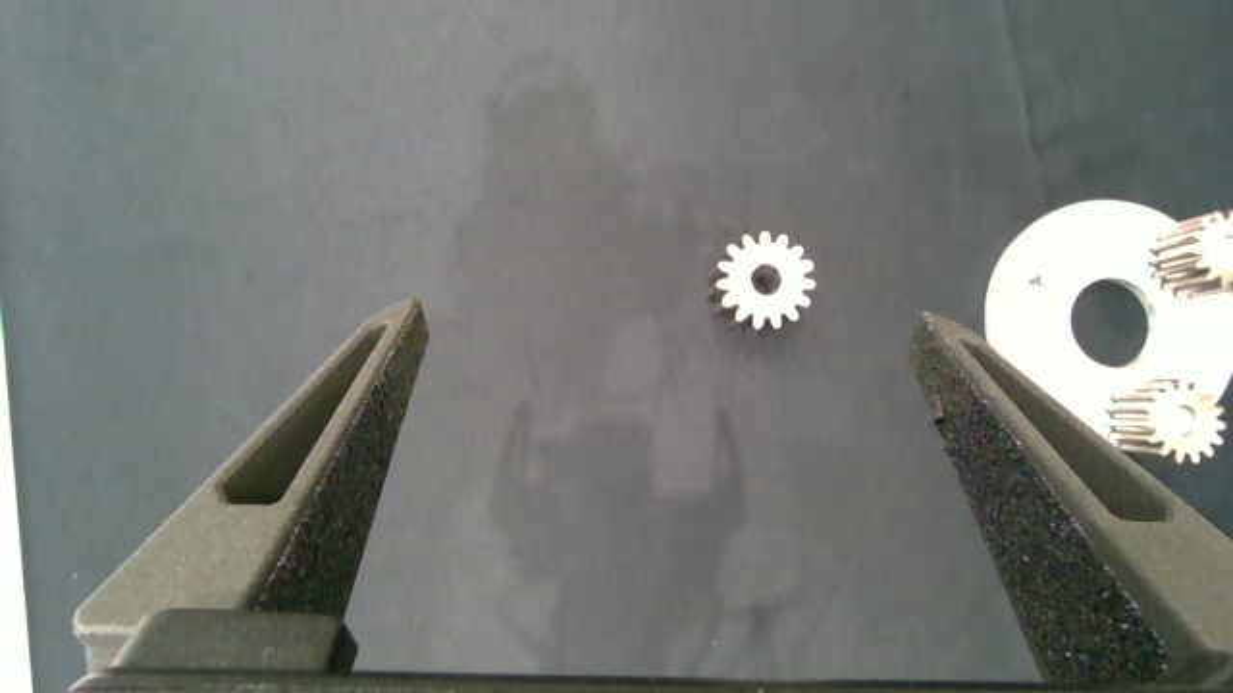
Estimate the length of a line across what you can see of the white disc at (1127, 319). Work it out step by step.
Physical size ≈ 13.7 cm
Edges: (1021, 234), (1219, 393)
Size in pixels = sqrt((1219 - 1021)^2 + (393 - 234)^2) = 254 px
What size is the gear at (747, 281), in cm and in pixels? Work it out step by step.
Physical size ≈ 5.1 cm
Edges: (711, 281), (813, 281)
Size in pixels = 813 - 711 = 102 px
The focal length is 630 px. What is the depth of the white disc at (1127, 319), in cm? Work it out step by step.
Distance = focal length * physical size / size in pixels = 630 * 13.7 / 254 = 34.0 cm
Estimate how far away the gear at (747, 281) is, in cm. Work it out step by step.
Distance = focal length * physical size / size in pixels = 630 * 5.1 / 102 = 31.5 cm
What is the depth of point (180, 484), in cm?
32.8
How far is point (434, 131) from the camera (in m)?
0.349
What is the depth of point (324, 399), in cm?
9.7
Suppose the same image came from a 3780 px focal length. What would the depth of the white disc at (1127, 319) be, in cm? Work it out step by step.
Distance = focal length * physical size / size in pixels = 3780 * 13.7 / 254 = 203.9 cm
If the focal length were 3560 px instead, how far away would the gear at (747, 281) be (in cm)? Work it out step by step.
Distance = focal length * physical size / size in pixels = 3560 * 5.1 / 102 = 178.0 cm
